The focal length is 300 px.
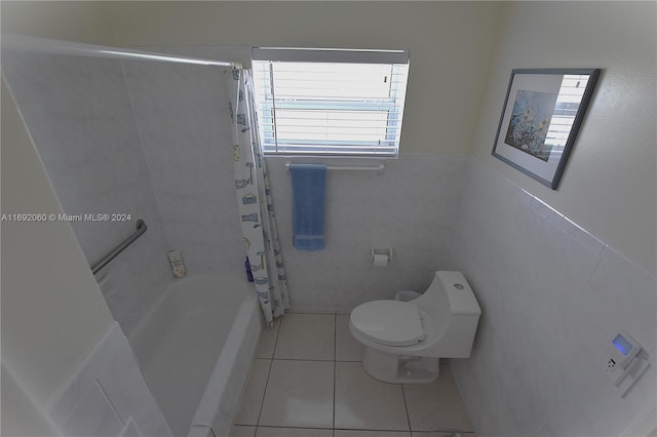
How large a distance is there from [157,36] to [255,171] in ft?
2.78

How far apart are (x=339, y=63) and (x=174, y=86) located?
3.07ft

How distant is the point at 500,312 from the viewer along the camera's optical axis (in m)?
1.42

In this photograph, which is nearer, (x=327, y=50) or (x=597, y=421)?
(x=597, y=421)

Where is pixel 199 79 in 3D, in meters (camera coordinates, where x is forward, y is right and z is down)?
(1.67, -0.72, -0.77)

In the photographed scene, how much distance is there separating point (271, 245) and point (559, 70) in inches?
66.3

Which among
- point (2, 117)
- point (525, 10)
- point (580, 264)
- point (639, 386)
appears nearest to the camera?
point (2, 117)

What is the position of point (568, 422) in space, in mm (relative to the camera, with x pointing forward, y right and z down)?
(1002, 800, 680)

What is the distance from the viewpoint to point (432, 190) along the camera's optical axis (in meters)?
1.92

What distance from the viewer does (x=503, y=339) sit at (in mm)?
1391

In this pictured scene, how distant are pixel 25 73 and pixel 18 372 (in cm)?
132

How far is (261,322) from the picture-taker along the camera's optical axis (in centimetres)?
217

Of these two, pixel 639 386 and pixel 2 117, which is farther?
pixel 639 386

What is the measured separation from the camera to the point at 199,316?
7.32 ft

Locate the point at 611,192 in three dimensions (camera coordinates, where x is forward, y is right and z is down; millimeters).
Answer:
(885, 834, -77)

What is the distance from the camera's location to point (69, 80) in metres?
1.36

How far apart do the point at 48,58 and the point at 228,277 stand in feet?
5.09

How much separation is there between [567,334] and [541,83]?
36.8 inches

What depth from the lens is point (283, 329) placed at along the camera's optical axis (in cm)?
223

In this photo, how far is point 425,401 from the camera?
1758 mm

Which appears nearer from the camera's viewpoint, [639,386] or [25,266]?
[25,266]

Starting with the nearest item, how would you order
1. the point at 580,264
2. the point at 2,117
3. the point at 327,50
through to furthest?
the point at 2,117
the point at 580,264
the point at 327,50

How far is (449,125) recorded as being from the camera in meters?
1.74
